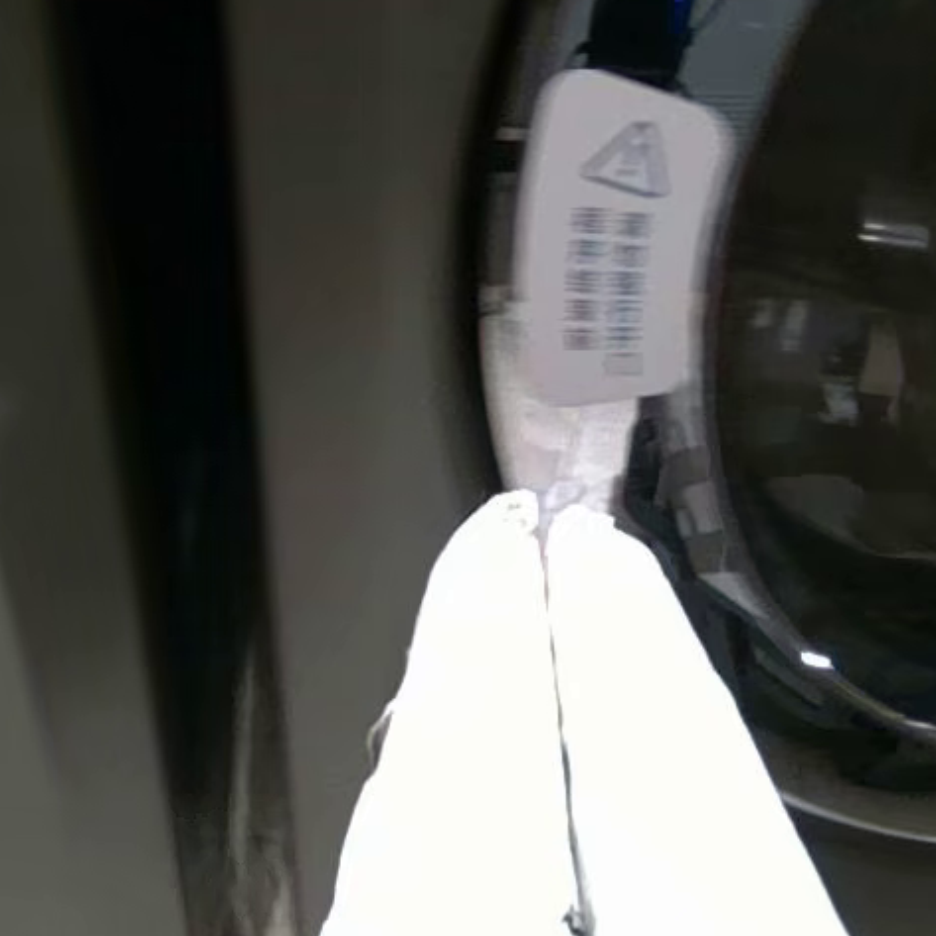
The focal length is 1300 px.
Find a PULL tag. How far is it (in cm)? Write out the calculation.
Location: (628, 147)
Edges: (590, 402), (638, 84)
Size in the image = sqrt((638 - 590)^2 + (402 - 84)^2) = 322 px
Physical size: about 9.2 cm
Distance = focal length * physical size / size in the image = 1300 * 9.2 / 322 = 37.1 cm
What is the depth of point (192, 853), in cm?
63.6
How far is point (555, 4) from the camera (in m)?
0.323
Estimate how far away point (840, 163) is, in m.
0.357
